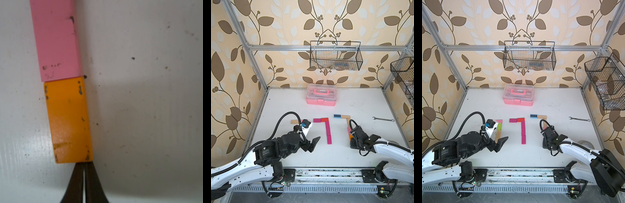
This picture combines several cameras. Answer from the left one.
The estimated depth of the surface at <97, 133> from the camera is 10.2 centimetres.
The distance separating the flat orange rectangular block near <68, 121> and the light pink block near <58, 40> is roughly 5.2 centimetres.
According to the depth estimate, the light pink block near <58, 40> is 7.1 centimetres from the camera.
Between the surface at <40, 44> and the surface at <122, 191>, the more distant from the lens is the surface at <122, 191>.
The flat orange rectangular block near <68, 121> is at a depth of 7.9 centimetres.
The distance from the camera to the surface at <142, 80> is 9.7 centimetres.
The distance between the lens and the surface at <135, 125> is 10.2 centimetres.
